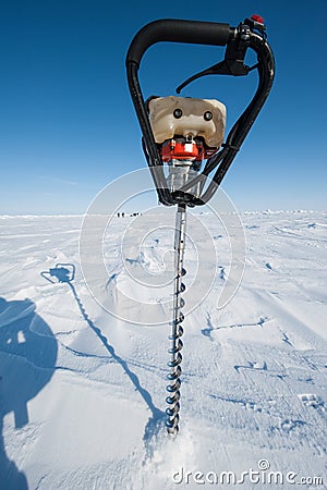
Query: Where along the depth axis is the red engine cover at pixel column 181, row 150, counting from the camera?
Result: 85.3 cm
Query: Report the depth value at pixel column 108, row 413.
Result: 132.6 cm
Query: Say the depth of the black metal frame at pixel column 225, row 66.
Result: 80.4 cm
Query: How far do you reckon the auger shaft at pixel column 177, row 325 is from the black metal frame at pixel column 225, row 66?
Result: 92.6 cm
